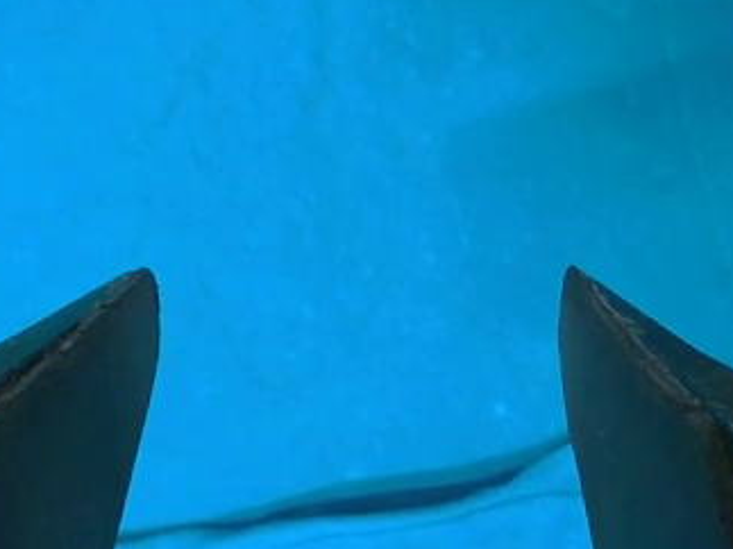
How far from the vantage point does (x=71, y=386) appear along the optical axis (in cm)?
11.1

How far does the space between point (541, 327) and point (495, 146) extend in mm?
50

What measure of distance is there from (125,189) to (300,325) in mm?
63

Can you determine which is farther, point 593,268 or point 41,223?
point 41,223

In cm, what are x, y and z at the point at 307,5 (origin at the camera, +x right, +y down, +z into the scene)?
(-1.5, -6.6, 21.5)

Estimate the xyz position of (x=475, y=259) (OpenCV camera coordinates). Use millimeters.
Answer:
(28, -4, 230)

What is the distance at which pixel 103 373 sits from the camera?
0.123 metres

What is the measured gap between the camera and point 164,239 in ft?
0.837

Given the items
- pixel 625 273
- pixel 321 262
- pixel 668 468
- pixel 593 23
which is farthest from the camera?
pixel 321 262

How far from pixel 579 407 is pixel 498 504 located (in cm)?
13.4

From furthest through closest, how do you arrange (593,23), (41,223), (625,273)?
(41,223) > (625,273) > (593,23)

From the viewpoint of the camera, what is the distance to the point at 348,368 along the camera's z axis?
255 millimetres

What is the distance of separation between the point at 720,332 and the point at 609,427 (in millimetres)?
118

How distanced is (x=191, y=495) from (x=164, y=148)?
0.374 ft

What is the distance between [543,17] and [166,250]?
0.124 meters

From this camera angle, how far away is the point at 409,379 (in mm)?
251

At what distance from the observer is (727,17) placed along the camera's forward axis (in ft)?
0.620

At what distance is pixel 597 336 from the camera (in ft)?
0.394

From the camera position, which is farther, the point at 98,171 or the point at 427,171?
the point at 98,171

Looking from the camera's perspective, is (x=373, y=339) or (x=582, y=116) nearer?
(x=582, y=116)

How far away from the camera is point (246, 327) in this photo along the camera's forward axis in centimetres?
25.9

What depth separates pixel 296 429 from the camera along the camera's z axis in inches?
10.57

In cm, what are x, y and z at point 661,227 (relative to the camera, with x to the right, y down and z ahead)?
(7.1, -1.1, 21.3)
